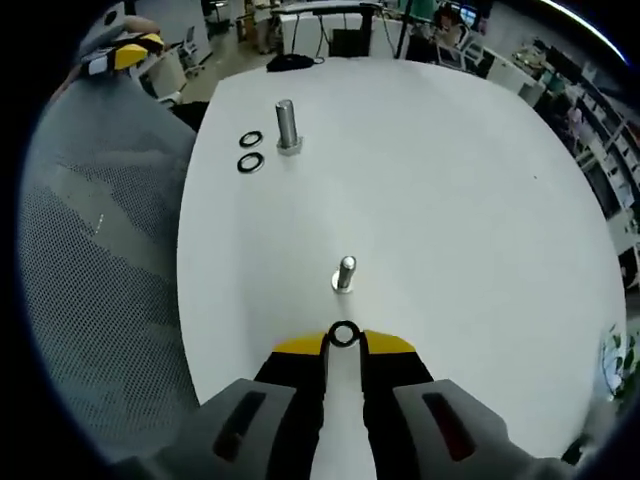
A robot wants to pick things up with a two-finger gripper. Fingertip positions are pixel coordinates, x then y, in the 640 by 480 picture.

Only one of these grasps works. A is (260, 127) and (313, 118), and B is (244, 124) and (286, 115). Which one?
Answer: A

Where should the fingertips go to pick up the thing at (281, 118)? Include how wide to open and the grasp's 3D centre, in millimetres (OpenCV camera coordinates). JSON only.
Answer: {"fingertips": [[264, 127], [309, 124]], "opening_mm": 53, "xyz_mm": [-57, -133, 214]}

